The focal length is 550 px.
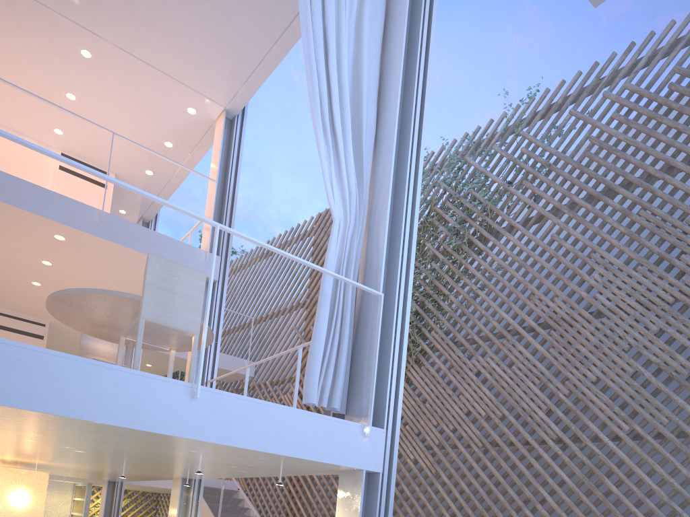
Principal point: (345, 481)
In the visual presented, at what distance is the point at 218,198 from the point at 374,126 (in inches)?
75.0

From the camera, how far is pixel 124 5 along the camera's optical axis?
9.95ft

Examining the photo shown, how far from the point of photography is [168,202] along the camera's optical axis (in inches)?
62.1

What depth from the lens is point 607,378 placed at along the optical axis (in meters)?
3.22

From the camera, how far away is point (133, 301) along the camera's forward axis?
6.25 ft

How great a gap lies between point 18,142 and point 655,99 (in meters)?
3.49

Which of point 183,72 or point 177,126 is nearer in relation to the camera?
point 183,72

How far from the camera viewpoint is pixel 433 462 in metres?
4.07

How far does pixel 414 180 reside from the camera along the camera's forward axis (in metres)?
2.22

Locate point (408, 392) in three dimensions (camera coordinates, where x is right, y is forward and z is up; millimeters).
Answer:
(507, 4457, 717)

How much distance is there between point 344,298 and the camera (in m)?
2.13

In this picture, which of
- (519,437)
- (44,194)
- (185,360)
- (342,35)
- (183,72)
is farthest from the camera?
(185,360)

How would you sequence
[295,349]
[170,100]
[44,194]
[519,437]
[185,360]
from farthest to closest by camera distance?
[185,360] > [519,437] > [170,100] > [44,194] > [295,349]

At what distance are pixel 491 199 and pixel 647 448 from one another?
85.0 inches

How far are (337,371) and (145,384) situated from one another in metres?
0.76

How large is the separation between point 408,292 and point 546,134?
257cm

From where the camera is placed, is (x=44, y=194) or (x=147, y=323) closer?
(x=147, y=323)

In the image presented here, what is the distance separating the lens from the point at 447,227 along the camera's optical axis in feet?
14.4

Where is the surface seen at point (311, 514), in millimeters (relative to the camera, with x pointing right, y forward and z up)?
(-301, 5009, -302)

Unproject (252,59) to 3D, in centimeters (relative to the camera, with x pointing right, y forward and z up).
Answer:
(-55, 331, 252)

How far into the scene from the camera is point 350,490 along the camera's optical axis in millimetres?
2078

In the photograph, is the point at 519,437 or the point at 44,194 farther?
the point at 519,437

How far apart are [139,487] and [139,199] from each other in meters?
2.81
